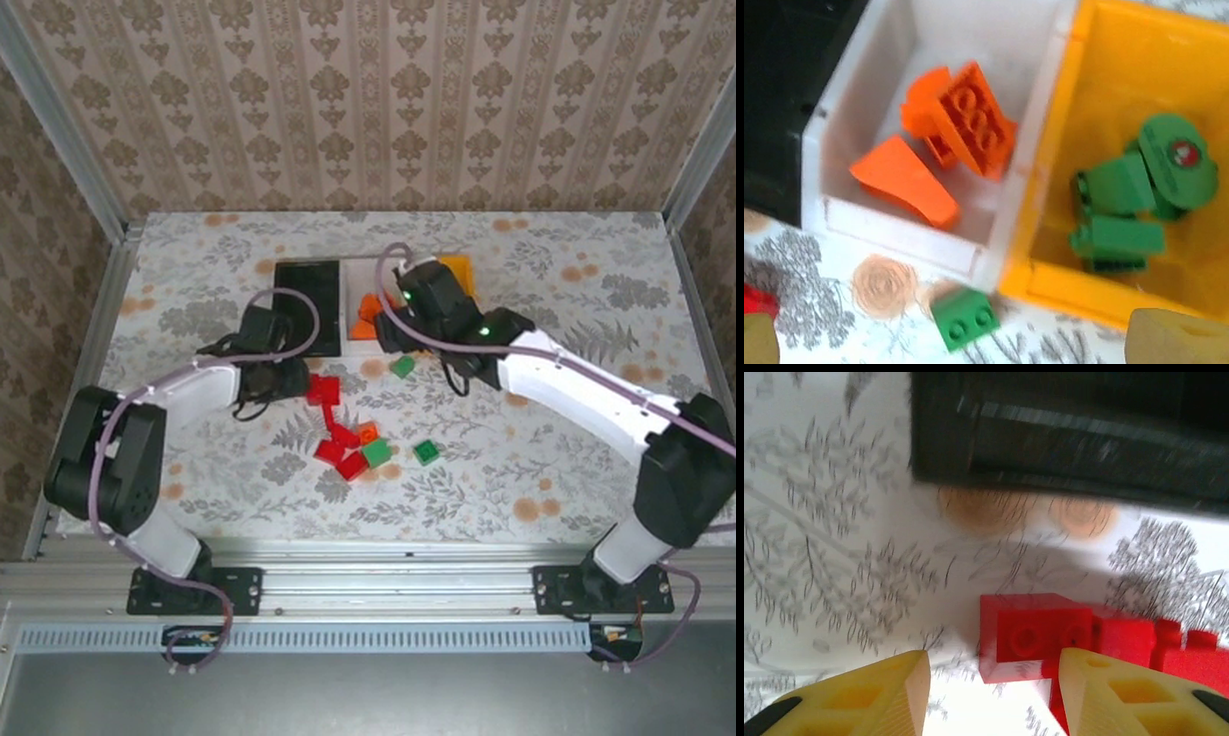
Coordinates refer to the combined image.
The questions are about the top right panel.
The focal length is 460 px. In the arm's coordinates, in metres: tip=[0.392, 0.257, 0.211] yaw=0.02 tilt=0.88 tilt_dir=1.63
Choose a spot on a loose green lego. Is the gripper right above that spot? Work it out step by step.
Loose green lego: at (963, 318)
Spot straight below the gripper: (968, 360)
Gap right in the image ≈ -0.002 m
Gap up in the image ≈ 0.020 m
Image right, in the arm's axes = (cos(yaw), sin(yaw)) = (cos(0.02), sin(0.02)) = (1.000, 0.020)
Image up, in the arm's axes = (-sin(yaw), cos(yaw)) = (-0.020, 1.000)
Move = gap right · image right + gap up · image up = -0.002 · (1.000, 0.020) + 0.020 · (-0.020, 1.000) = (-0.002, 0.020) m
Goal = tip + move = (0.392, 0.257) + (-0.002, 0.020) = (0.390, 0.277) m
Length of the move = √((-0.002)² + 0.020²) = 0.02010 m
Lined up (within 0.02 m)? 0.02010 ≥ 0.02, so no
